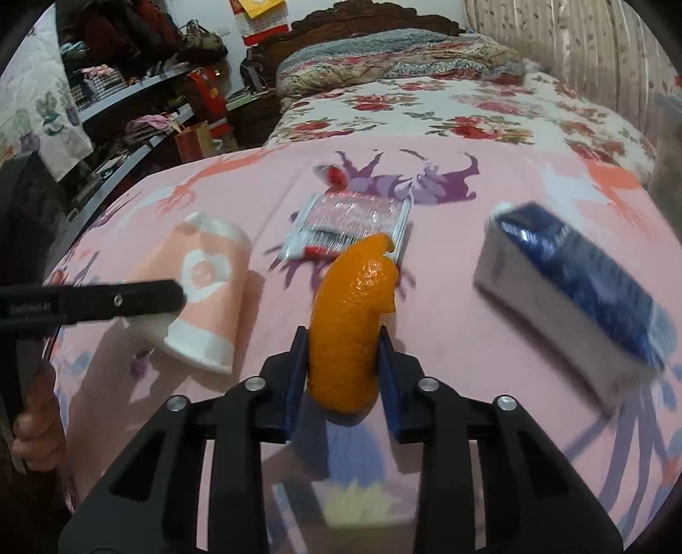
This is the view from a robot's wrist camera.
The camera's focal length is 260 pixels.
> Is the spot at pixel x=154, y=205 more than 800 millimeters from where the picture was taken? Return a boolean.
false
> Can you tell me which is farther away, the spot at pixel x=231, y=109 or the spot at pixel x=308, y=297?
the spot at pixel x=231, y=109
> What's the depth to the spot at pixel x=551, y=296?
91 millimeters
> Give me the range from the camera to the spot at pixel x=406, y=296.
150 millimeters
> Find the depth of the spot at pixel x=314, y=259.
182 millimeters
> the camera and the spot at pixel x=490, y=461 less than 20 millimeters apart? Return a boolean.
false
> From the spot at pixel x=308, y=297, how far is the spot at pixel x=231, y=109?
1884 millimeters
